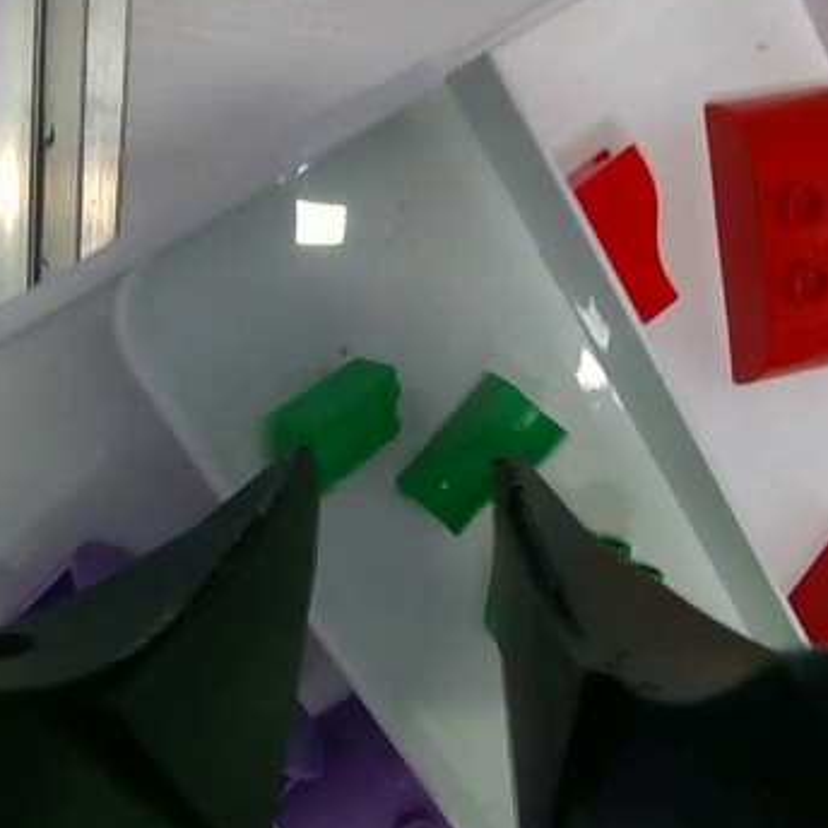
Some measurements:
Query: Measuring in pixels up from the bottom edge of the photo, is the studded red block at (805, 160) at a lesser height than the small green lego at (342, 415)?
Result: no
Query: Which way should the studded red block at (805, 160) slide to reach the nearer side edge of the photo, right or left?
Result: right
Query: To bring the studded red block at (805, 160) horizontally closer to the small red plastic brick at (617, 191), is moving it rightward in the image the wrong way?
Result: yes
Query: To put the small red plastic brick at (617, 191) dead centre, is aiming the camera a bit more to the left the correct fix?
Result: no
